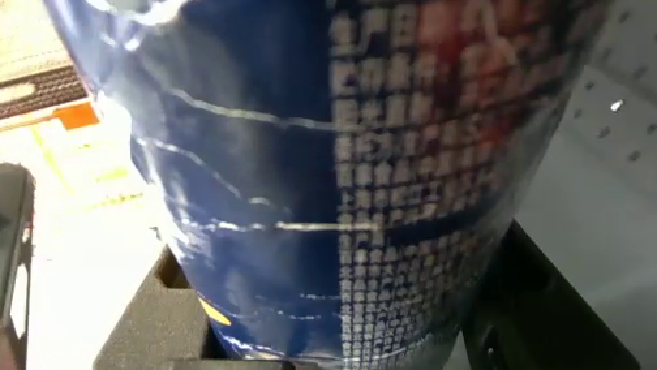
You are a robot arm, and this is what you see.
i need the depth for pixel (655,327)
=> 0.243 m
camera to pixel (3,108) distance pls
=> 0.592 m
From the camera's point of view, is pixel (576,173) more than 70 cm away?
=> no
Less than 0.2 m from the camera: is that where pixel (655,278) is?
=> no
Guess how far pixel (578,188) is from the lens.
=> 0.309 m
